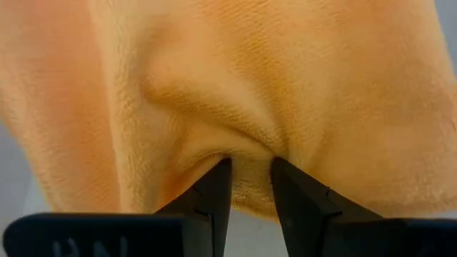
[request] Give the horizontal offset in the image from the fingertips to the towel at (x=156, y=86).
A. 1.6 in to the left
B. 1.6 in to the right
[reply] A
